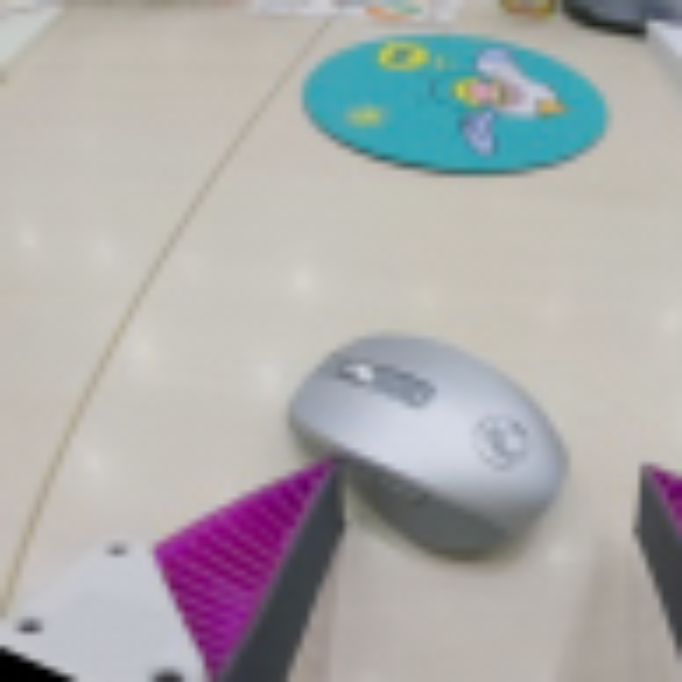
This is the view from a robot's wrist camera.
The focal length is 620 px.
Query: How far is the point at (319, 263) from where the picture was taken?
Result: 29.4 cm.
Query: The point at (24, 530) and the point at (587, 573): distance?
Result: 20.3 cm.
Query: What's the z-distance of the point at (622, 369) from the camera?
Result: 24.1 cm.
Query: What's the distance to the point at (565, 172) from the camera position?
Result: 34.0 cm.
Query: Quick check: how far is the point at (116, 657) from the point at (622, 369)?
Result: 22.5 cm.
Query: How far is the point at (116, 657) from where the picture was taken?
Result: 8.3 cm.
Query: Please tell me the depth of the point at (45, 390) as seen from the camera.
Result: 24.7 cm.
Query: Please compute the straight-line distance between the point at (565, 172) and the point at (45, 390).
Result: 30.7 cm.
